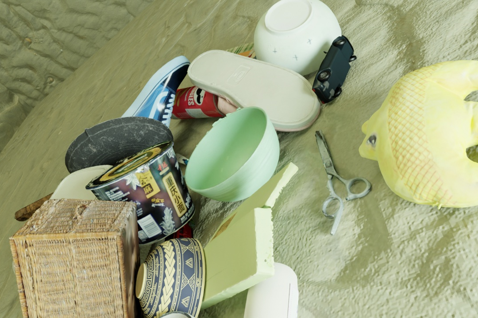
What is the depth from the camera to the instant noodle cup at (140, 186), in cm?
59.7
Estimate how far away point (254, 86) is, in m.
0.65
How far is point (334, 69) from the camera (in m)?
0.59
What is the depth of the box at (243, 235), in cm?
46.1
